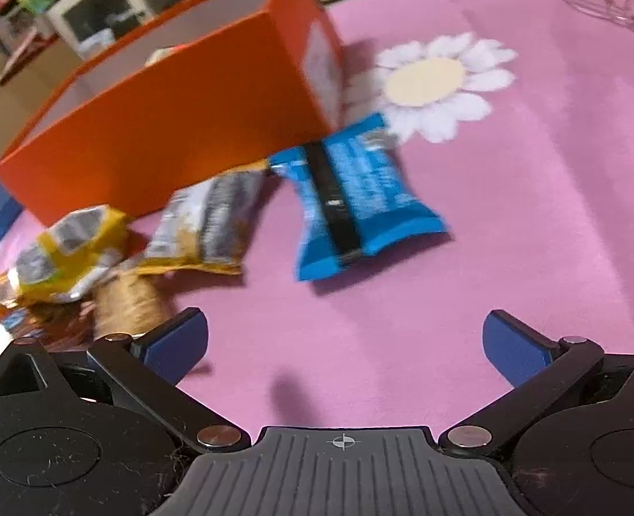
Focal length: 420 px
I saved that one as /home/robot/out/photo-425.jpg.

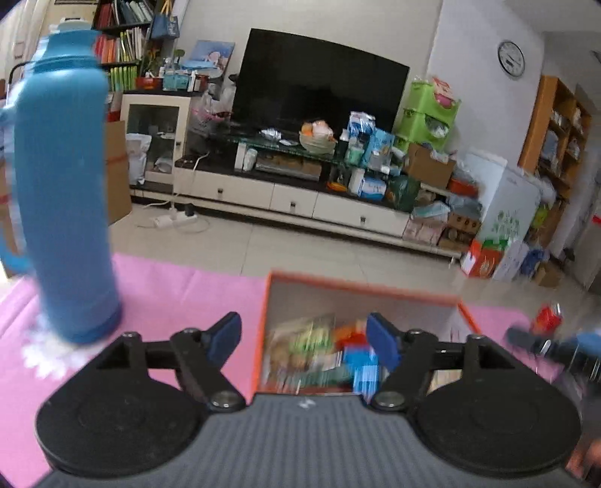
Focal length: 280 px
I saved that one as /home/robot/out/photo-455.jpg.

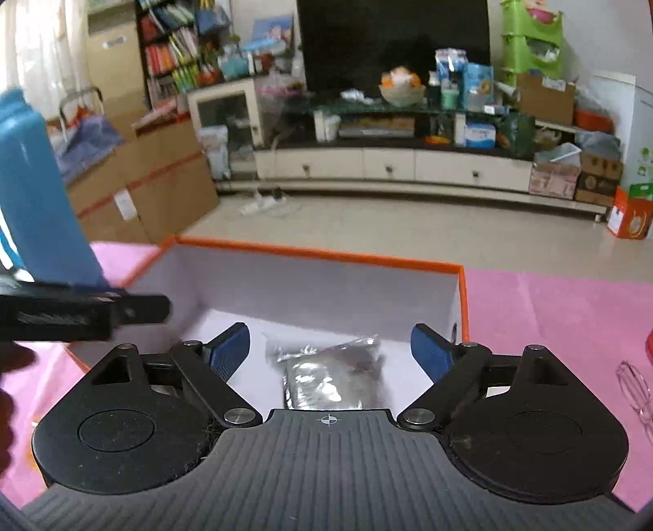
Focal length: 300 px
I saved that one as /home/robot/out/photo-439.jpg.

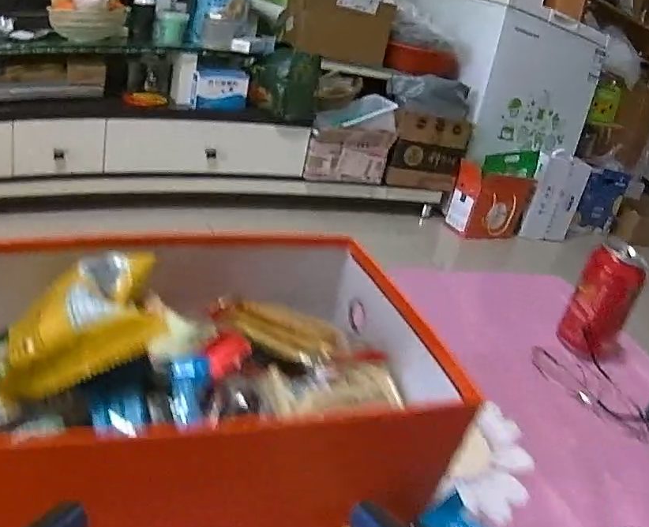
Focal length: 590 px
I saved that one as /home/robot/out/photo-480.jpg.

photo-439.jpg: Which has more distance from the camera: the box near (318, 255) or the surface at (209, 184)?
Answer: The surface at (209, 184)
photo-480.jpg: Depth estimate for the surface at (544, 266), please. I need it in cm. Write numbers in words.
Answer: One hundred ninety centimetres
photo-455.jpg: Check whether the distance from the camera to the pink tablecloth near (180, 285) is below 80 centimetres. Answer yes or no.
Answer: Yes
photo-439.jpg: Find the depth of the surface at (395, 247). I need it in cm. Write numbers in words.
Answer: One hundred fifteen centimetres
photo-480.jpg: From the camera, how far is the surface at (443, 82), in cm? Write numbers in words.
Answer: One hundred seventy-four centimetres
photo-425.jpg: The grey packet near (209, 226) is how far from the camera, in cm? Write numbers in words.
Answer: Twenty-three centimetres
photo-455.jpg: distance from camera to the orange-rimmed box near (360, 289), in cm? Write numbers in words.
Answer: Thirty-five centimetres
